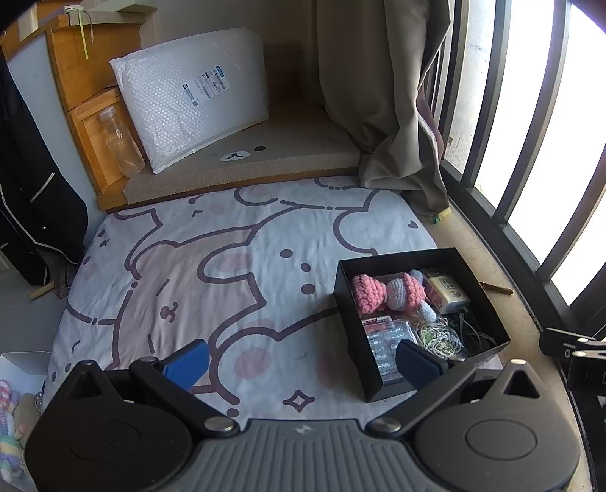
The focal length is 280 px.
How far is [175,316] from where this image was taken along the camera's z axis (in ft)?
1.301

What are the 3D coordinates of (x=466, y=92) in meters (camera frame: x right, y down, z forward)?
(0.374, -0.421, 0.461)

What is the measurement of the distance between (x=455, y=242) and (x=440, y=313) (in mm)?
290

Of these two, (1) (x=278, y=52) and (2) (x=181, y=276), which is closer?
(2) (x=181, y=276)

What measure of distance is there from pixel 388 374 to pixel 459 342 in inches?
4.80

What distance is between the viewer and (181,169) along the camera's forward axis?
0.573m

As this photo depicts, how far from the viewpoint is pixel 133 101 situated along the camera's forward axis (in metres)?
0.459

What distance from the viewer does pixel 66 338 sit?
366 millimetres

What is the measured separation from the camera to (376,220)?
0.538m

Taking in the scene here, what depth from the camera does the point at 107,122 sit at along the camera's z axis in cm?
45.6

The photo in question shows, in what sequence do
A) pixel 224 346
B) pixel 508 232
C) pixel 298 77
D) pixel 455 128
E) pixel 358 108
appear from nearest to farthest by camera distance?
1. pixel 224 346
2. pixel 508 232
3. pixel 455 128
4. pixel 358 108
5. pixel 298 77

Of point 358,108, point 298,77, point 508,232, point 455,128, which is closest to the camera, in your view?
point 508,232

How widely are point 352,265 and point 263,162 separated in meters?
0.337

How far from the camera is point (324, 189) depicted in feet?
1.988

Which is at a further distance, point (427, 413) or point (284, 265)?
point (284, 265)

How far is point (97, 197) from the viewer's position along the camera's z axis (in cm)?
54.7

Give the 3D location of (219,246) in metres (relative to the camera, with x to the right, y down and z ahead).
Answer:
(-0.148, -0.056, 0.490)

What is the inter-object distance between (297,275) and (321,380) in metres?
0.172

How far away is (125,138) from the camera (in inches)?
19.94

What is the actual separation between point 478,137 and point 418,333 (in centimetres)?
42.8

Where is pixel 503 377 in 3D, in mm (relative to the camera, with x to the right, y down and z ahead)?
(64, 32, 70)

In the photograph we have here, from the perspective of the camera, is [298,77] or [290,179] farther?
[298,77]

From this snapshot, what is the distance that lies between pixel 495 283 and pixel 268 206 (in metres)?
0.510
